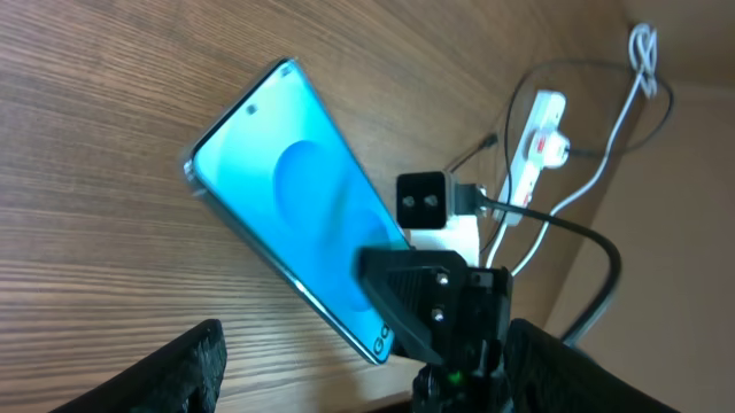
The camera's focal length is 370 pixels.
**How much left-right adjustment before the fingers are lined up with the phone (cm)? Return JSON. Positive means left.**
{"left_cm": 3.5}

**What's the remaining forward stroke to the phone (cm)? Return JSON.**
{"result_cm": 6.3}

